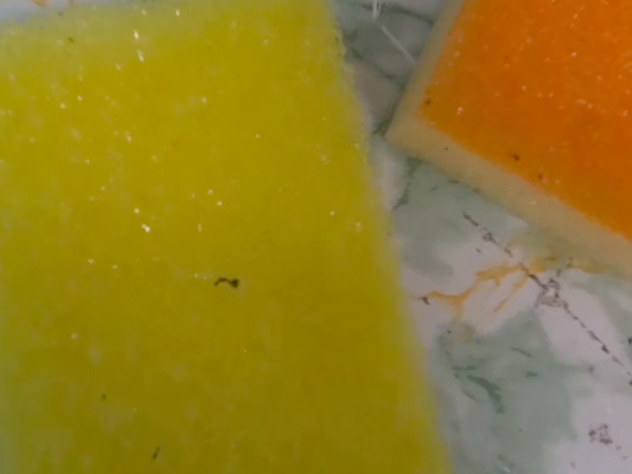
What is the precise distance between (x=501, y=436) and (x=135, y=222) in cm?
8.4

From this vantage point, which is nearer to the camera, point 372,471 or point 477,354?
point 372,471

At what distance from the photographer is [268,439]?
0.099 m

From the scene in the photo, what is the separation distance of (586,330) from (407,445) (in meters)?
0.055

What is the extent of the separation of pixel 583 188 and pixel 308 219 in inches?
2.05

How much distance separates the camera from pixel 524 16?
123 millimetres

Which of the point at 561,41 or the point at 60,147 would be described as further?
the point at 561,41

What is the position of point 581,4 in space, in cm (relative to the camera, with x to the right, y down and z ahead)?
(4.7, -3.9, 12.6)

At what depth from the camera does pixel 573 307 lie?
139 millimetres

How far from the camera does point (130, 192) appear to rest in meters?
0.099

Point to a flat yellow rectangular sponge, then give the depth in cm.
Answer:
(186, 394), 9.7 cm

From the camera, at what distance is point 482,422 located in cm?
13.1

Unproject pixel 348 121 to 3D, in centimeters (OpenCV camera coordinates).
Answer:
(0.5, -1.8, 11.1)

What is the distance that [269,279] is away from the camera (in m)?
0.103

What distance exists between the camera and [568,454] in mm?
135

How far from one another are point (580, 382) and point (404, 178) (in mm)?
54

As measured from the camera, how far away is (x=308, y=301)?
0.105 metres
